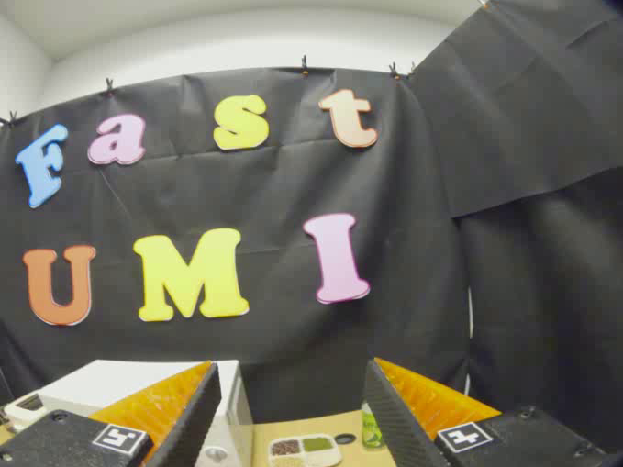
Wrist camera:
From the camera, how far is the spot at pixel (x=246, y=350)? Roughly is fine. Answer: 83 cm.
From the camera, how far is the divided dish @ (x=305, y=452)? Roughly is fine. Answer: 50 cm.
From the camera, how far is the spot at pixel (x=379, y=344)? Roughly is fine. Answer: 91 cm.
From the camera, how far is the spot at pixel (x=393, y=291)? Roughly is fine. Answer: 95 cm.
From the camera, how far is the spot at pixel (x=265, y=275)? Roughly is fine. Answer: 91 cm.
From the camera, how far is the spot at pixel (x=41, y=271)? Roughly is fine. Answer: 69 cm.
